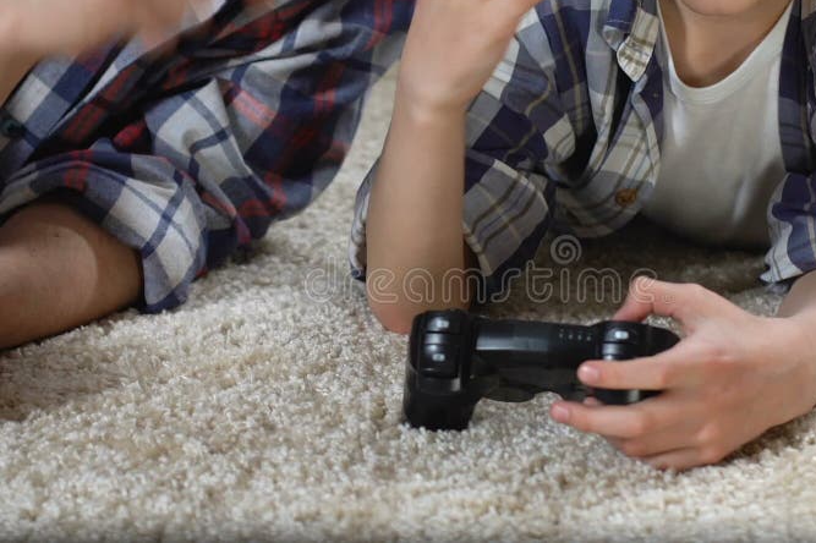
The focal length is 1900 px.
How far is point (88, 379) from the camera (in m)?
1.164
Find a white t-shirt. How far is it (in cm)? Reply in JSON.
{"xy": [722, 151], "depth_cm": 130.8}
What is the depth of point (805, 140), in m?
1.284
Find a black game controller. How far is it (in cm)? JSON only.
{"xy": [511, 362], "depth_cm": 106.4}
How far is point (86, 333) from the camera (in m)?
1.242
